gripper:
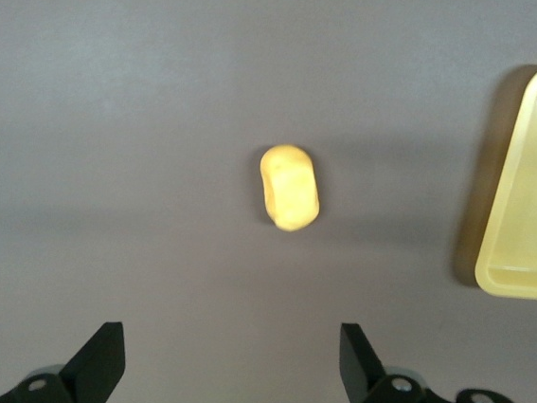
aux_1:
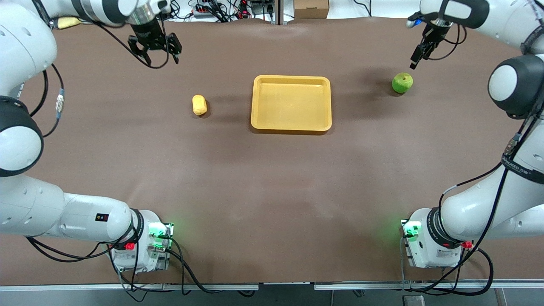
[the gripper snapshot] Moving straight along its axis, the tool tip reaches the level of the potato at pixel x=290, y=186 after 22.1cm.
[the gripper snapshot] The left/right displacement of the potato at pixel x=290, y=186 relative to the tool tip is 4.5cm to the right.
